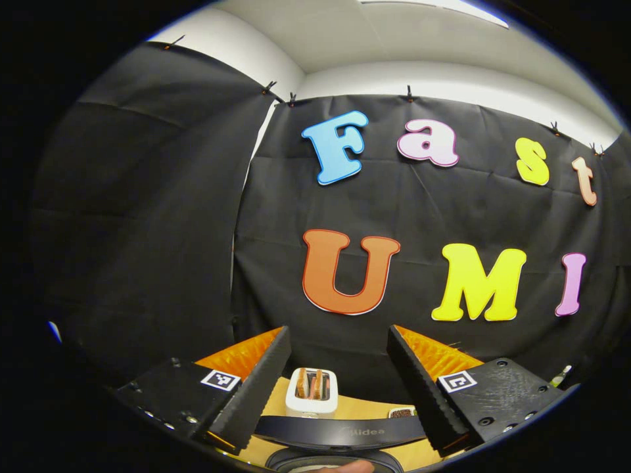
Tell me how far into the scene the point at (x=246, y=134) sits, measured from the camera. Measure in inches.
I'd say 29 inches.
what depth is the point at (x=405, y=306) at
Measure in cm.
56 centimetres from the camera.
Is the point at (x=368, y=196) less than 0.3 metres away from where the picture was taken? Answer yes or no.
no
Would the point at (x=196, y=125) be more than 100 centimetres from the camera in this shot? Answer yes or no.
no
